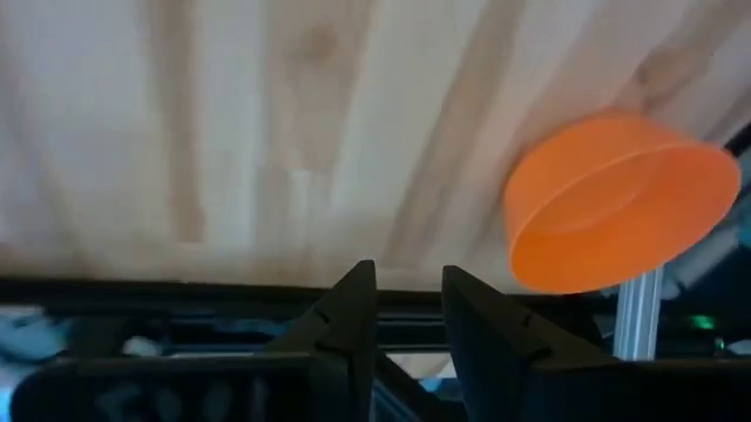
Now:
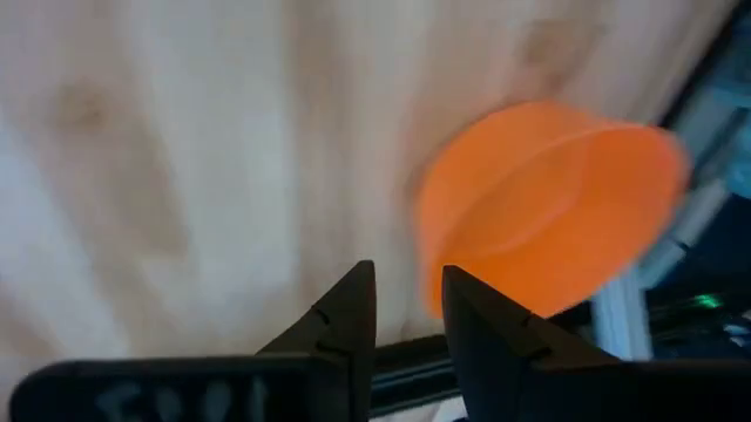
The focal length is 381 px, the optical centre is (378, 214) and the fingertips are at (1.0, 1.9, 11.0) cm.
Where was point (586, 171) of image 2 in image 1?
[654, 178]
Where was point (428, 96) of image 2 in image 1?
[556, 92]
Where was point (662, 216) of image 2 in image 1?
[708, 225]
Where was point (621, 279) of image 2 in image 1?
[646, 281]
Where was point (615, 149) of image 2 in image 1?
[687, 163]
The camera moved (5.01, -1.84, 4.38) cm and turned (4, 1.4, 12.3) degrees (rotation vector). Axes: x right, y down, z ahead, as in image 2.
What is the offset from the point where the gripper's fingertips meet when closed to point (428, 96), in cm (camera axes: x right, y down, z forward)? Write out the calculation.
Match in image 1: (556, 92)
Lens distortion: small
With the camera's turn undone = (556, 92) rotated by (-4, -1.4, -12.3) degrees = (515, 89)
Disparity in x = 515 - 428 = 87 px
Pixels from centre = 515 - 378 = 137 px
Depth = (focal length · move right - pixels from centre · move ahead) / disparity = (381 · 5.01 - 137 · 4.38) / 87 = (1908.81 - 600.06) / 87 = 1308.75 / 87 = 15.0 cm
Right of the camera = (x - centre x) · depth / focal length = (428 - 378) · 15.0 / 381 = 2.0 cm
Down from the camera = (y - centre y) · depth / focal length = (96 - 214) · 15.0 / 381 = -4.6 cm
From the fingertips = (right, down, depth) - fingertips = (2.0, -4.6, 15.0) - (1.0, 1.9, 11.0) = (1.0, -6.5, 4.0) cm
Would closing now pinch that exact spot? no
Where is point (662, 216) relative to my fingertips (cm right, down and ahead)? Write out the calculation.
Match in image 1: (708, 225)
Lens distortion: small
With the camera's turn undone = (708, 225) rotated by (-4, -1.4, -12.3) degrees = (689, 183)
Disparity in y = 183 - 216 = -33 px
Pixels from centre = 183 - 214 = -31 px
Depth = (focal length · move down - pixels from centre · move ahead) / disparity = (381 · (-1.84) - (-31) · 4.38) / (-33) = (-701.04 - (-135.78)) / (-33) = -565.26 / (-33) = 17.1 cm
Right of the camera ≈ 12.9 cm
Down from the camera ≈ 0.1 cm
From the fingertips = (right, down, depth) - fingertips = (12.9, 0.1, 17.1) - (1.0, 1.9, 11.0) = (11.9, -1.8, 6.1) cm
Would closing now pinch that exact spot? no
